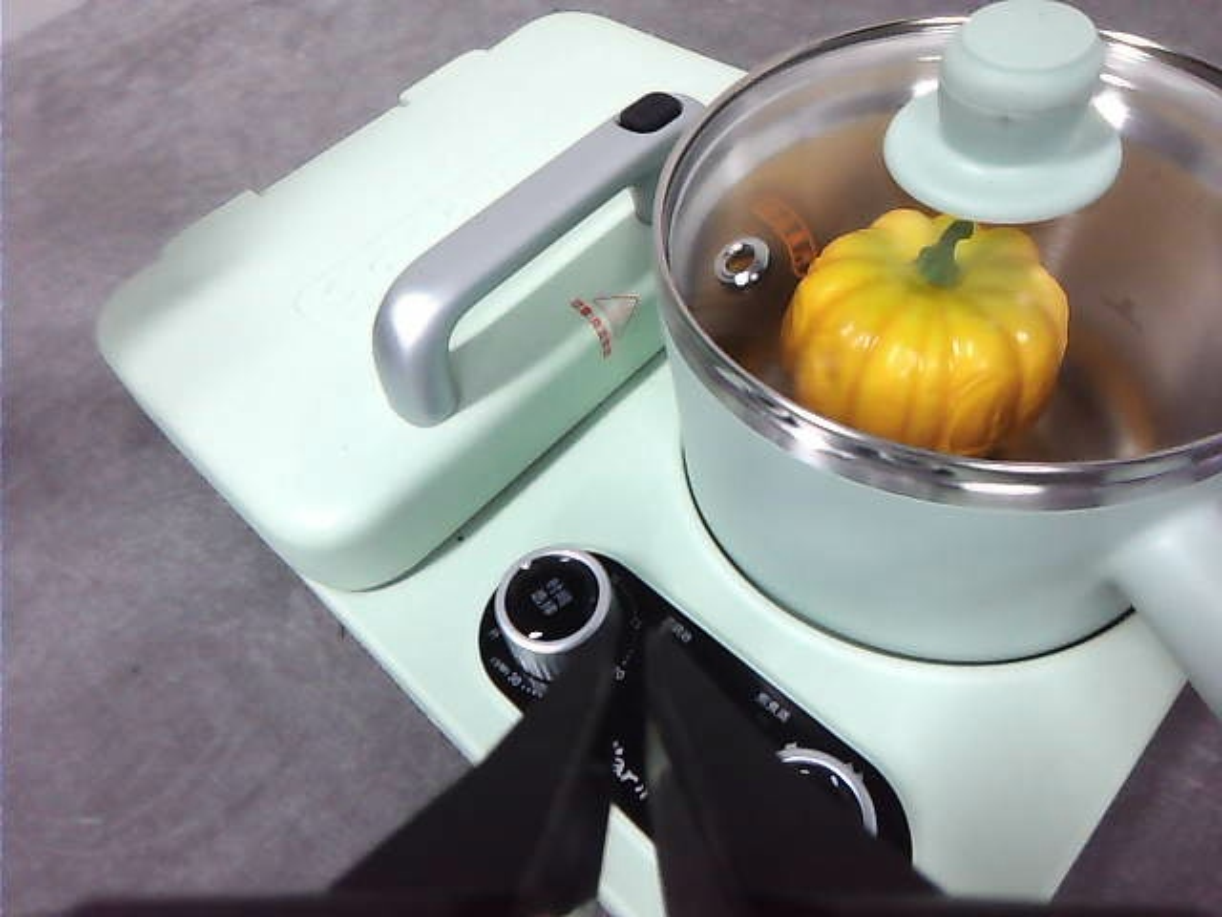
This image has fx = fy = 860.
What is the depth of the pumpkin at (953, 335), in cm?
24.0
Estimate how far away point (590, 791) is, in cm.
9.6
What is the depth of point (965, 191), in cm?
18.6
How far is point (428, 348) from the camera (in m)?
0.245
